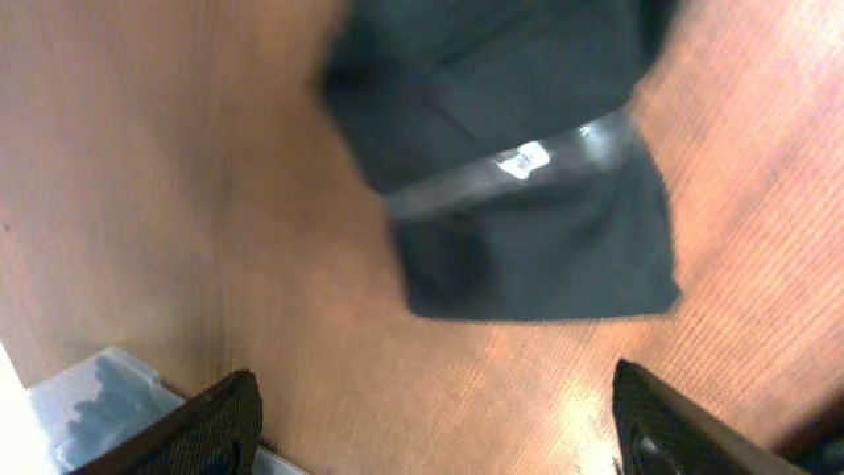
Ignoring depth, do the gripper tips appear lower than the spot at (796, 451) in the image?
no
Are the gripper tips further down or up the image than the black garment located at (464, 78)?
down
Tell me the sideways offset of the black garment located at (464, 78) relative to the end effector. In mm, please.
19 millimeters to the right
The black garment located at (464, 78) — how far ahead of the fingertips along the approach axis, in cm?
11.7 centimeters
